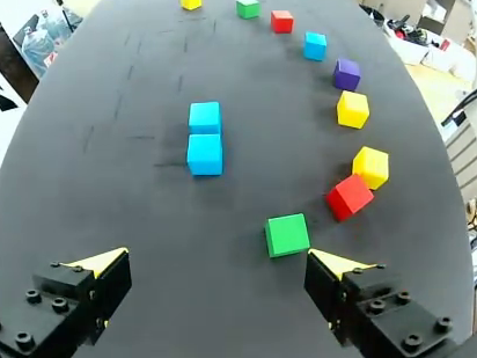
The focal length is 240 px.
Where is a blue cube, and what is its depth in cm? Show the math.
Location: (204, 146)
Opposite edges: (204, 134), (204, 175)
Apparent size = 175 − 134 = 41 px
Real size ≈ 3.9 cm
Depth = focal length × real size / apparent size = 240 × 3.9 / 41 = 22.8 cm
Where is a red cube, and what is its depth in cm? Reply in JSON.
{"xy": [351, 194], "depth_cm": 19.4}
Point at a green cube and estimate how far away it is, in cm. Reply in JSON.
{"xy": [287, 234], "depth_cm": 18.5}
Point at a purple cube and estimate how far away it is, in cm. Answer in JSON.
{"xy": [346, 71], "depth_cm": 26.4}
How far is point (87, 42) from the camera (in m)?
0.41
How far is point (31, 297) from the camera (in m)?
0.05
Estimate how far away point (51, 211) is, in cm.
24.2
